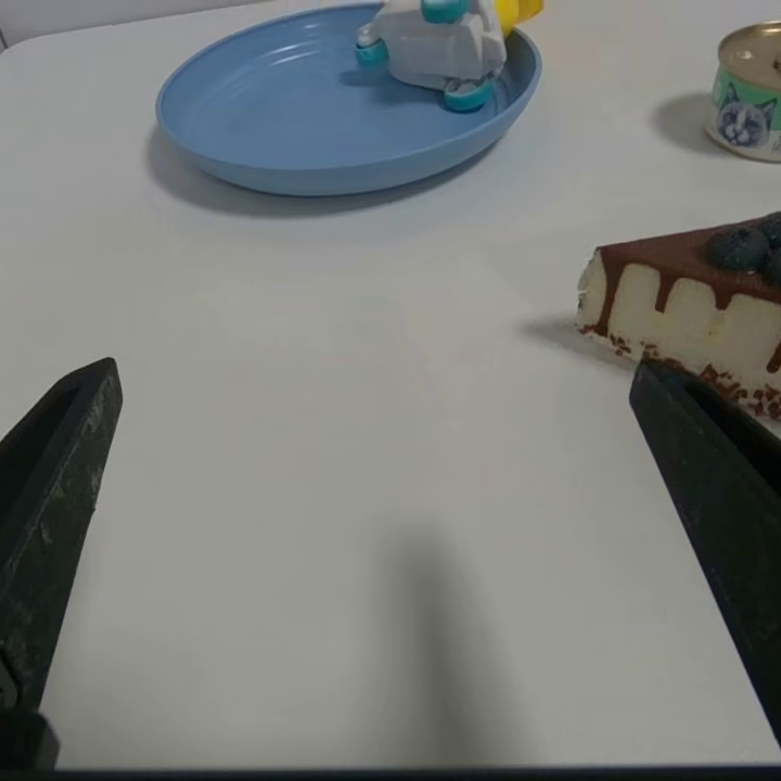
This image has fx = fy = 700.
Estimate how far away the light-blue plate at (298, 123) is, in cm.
35.2
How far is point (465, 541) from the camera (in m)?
0.195
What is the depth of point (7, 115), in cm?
45.6
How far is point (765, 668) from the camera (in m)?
0.086
